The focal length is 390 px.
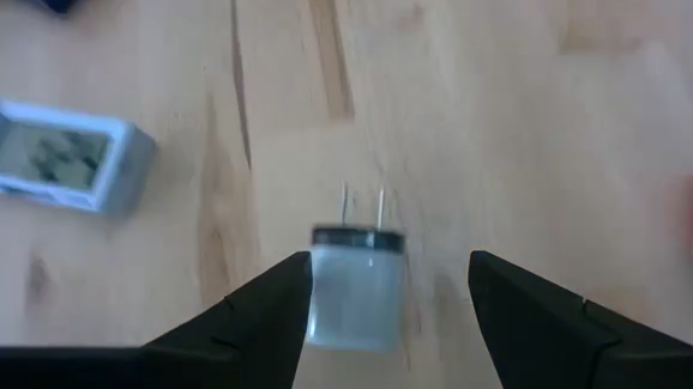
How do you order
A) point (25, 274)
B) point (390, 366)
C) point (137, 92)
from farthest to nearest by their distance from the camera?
1. point (137, 92)
2. point (25, 274)
3. point (390, 366)

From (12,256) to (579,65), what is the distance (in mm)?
227

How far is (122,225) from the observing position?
0.145 meters

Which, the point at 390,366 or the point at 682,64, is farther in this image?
the point at 682,64

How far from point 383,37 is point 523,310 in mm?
125

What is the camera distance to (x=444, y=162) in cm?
14.1

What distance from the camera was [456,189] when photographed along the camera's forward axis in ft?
0.446

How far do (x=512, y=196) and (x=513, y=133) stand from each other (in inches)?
1.02

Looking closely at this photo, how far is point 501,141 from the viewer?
0.142 metres

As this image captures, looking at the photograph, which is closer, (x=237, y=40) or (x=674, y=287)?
(x=674, y=287)

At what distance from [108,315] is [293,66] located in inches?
4.53

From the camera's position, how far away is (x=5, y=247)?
14.5cm

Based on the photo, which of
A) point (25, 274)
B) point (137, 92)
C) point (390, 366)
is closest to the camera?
point (390, 366)

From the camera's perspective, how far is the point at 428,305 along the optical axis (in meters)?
0.125

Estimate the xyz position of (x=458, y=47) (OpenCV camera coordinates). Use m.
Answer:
(0.046, -0.060, 0.158)

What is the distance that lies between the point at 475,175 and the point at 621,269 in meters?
0.056

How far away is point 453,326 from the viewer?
122mm

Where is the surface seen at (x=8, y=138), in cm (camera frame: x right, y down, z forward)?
(-12.5, -2.1, 14.7)

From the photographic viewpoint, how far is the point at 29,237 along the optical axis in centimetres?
14.6

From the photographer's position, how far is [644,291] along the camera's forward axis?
0.121 meters

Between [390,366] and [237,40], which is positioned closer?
[390,366]

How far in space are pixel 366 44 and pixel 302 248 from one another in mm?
88

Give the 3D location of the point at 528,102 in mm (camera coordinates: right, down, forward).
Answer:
(70, -36, 147)
